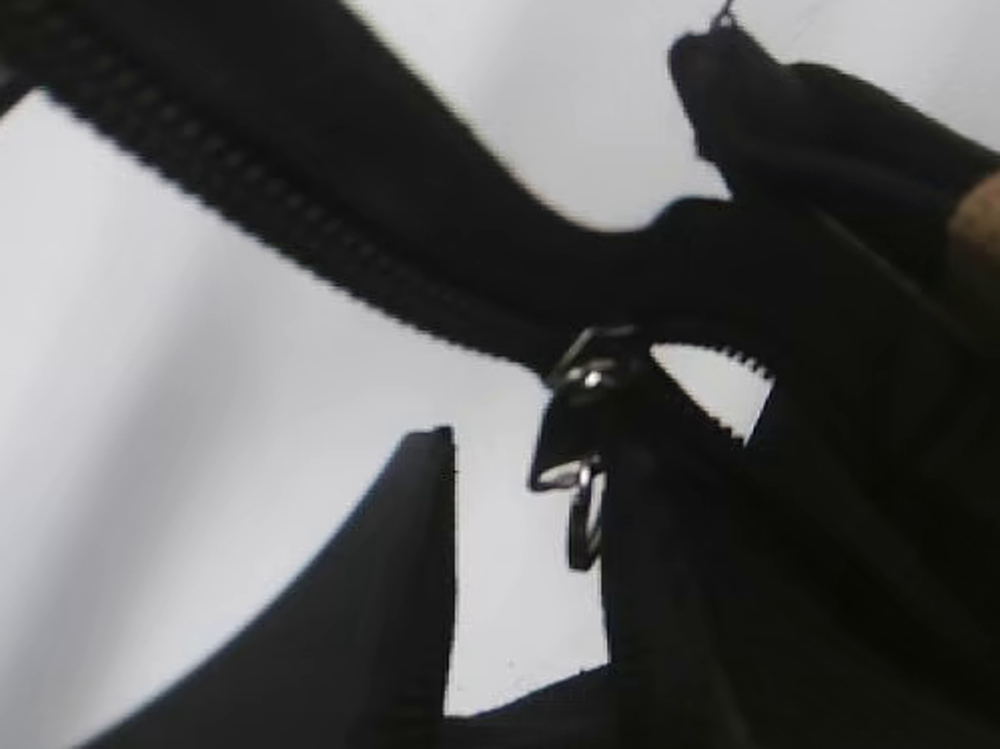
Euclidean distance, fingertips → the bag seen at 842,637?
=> 51 millimeters
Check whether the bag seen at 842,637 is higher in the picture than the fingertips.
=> no
